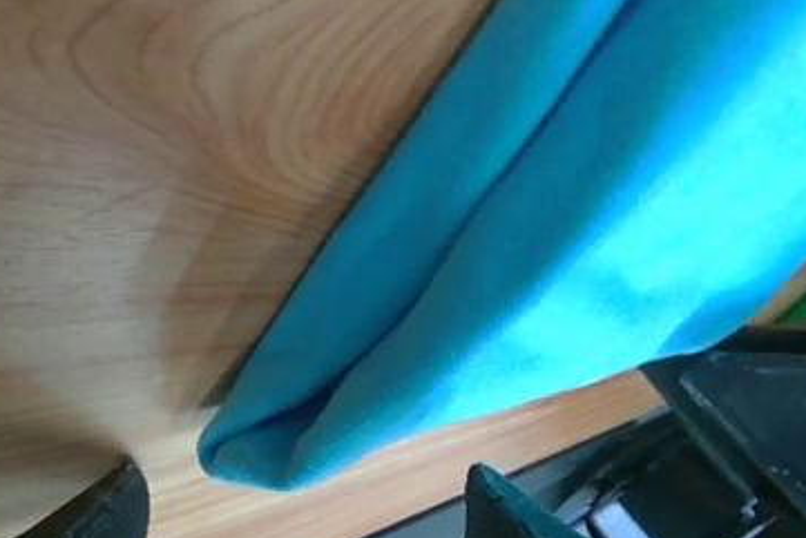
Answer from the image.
how far in front of the tool tip is the turquoise cloth @ (753, 23), along the approach Answer: Something like 12 millimeters.
Does the turquoise cloth @ (753, 23) lie on the left-hand or right-hand side of the gripper? Answer: Right, as far as I can tell.
